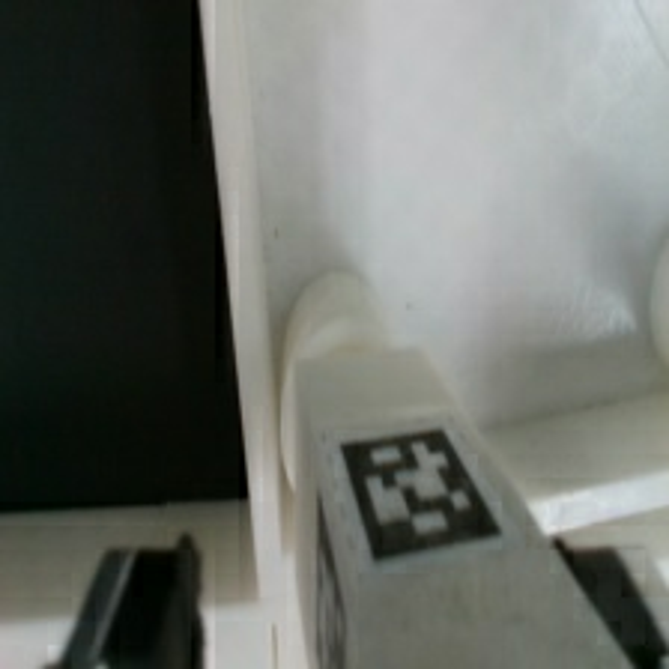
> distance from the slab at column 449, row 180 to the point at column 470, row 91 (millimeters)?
15 mm.
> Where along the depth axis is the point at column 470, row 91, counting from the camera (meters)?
0.130 m.
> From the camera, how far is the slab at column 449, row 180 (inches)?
5.3 in.
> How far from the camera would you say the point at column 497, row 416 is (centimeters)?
15.0 cm.
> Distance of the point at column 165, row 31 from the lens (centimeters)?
12.0 cm.
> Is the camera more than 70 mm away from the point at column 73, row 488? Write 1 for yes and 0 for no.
1
